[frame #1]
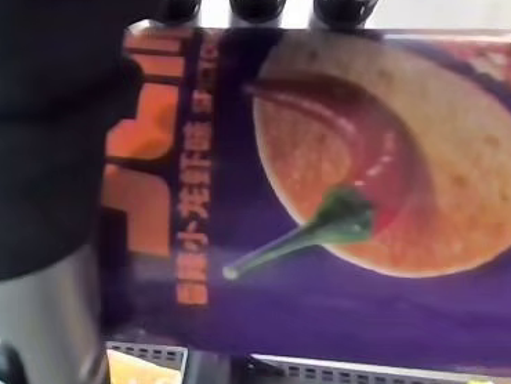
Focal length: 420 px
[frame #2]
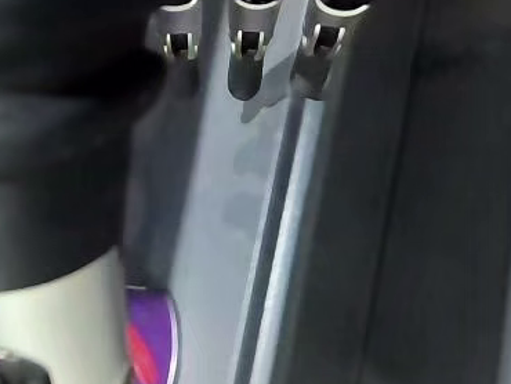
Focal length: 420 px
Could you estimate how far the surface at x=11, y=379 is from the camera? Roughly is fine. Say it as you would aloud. eight centimetres
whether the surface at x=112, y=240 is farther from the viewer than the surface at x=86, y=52 yes
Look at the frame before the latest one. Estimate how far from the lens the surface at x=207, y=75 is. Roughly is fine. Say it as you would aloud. eight centimetres
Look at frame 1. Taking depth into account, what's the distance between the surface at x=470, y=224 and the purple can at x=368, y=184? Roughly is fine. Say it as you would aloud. two centimetres
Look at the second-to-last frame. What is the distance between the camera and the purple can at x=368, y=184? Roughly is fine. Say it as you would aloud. eight centimetres
